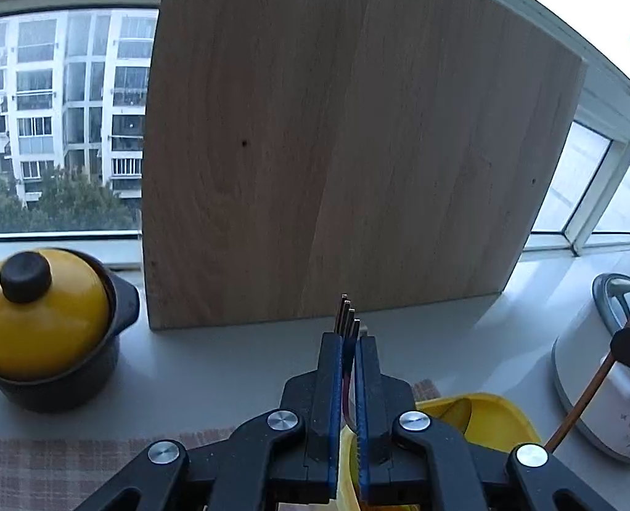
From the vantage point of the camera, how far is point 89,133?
369 mm

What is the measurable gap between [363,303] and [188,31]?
1.205 ft

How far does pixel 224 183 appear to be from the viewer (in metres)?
0.329

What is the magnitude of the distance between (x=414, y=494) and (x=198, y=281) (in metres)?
0.338

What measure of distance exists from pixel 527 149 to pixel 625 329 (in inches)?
14.81

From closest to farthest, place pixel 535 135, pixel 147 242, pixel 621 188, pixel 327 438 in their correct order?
pixel 327 438, pixel 147 242, pixel 535 135, pixel 621 188

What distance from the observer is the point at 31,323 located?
236mm

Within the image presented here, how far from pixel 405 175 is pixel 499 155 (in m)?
0.144

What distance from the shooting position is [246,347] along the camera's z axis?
400 mm

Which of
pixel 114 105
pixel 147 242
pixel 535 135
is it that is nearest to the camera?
pixel 147 242

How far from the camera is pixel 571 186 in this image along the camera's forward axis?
29.30 inches

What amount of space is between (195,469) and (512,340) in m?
0.546

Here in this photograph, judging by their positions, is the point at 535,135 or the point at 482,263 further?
the point at 482,263

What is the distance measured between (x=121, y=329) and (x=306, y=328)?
218 millimetres

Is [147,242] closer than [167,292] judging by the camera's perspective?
Yes

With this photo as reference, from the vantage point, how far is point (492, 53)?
34.5 centimetres

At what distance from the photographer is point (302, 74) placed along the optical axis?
0.299 meters

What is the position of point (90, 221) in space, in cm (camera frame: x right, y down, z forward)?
(-29.4, -4.2, 43.3)

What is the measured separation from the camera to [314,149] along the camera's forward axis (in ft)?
1.125

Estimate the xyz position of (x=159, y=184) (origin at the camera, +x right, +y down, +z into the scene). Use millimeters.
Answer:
(-136, -61, 307)

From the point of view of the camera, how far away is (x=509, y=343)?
1.620 ft

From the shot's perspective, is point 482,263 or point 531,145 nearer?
point 531,145

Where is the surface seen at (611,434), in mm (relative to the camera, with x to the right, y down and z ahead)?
(349, 220, 313)
